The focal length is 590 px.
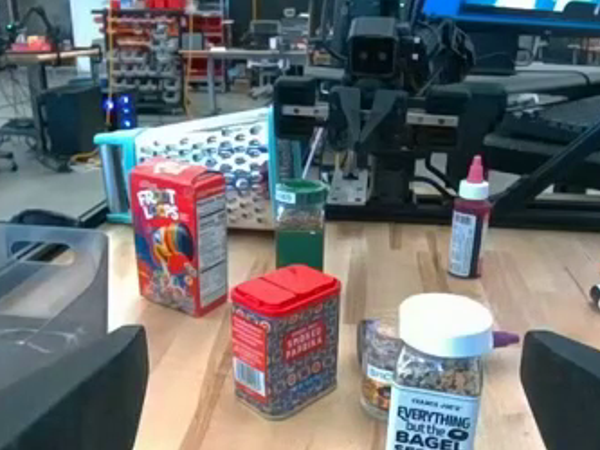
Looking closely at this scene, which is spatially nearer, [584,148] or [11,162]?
[584,148]

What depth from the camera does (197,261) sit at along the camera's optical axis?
515 millimetres

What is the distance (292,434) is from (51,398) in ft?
1.105

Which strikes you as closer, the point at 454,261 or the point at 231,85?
the point at 454,261

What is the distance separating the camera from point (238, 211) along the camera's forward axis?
701mm

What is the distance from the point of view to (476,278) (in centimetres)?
62.5

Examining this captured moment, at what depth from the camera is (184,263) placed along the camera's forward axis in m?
0.523

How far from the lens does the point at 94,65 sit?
396.9cm

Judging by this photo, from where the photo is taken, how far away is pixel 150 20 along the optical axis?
391.8 centimetres

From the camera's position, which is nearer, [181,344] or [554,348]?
[554,348]

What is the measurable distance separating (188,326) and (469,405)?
0.276m

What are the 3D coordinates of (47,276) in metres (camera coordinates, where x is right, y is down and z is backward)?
(-0.233, 0.047, -0.529)

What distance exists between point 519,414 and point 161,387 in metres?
0.261

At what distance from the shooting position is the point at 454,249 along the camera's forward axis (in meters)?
0.627

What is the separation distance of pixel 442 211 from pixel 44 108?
10.745 ft

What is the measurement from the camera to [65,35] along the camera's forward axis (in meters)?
3.983

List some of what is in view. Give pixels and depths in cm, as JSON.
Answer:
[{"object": "white-lidded seasoning jar", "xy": [435, 398], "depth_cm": 30.1}]

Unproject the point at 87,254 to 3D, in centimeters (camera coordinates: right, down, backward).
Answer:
(-17.3, 2.4, -46.8)
